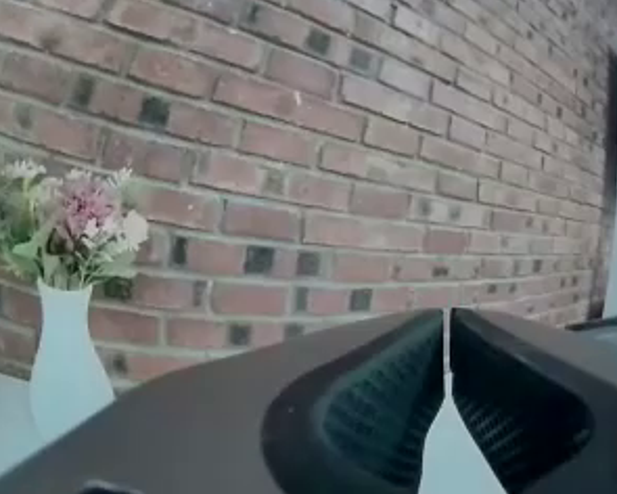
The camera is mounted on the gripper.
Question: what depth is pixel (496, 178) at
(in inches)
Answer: 26.0 inches

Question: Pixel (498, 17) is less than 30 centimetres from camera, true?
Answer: no

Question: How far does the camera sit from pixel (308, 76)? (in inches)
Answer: 19.4 inches

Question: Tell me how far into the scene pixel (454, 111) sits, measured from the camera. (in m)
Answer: 0.585 metres

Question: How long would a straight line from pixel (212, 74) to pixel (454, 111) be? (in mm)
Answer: 479 millimetres

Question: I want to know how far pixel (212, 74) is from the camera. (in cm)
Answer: 45.8 centimetres

